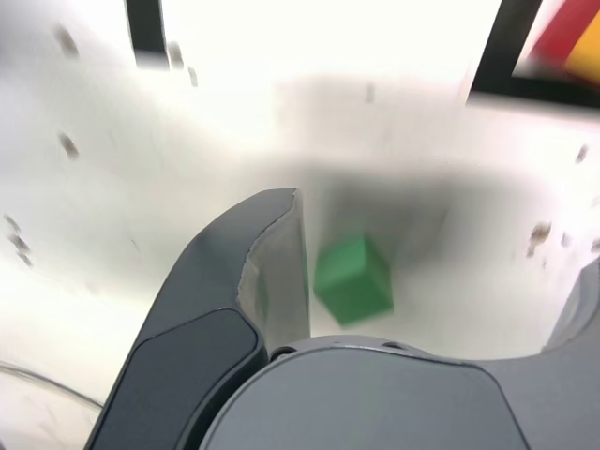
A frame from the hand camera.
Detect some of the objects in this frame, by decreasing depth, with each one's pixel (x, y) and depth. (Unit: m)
1. green cube: [352, 281], 0.233 m
2. red block: [554, 46], 0.180 m

